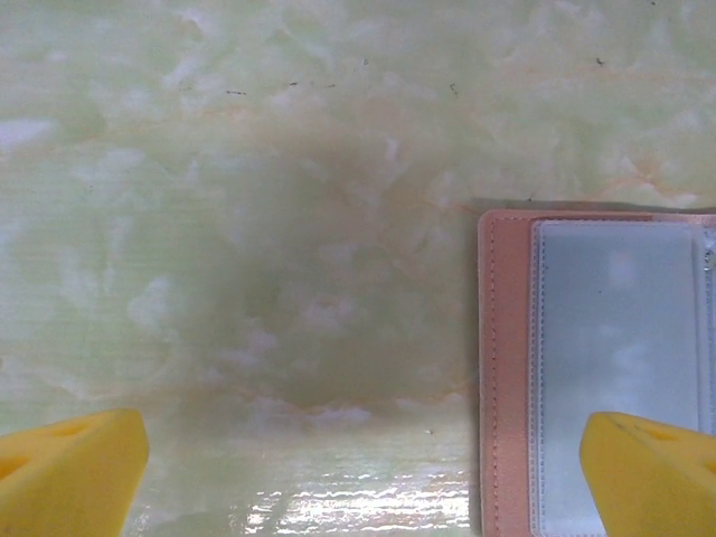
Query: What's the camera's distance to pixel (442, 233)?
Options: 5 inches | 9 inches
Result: 5 inches
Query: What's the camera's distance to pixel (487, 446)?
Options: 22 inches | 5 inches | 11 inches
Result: 5 inches
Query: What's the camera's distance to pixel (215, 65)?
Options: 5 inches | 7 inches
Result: 5 inches
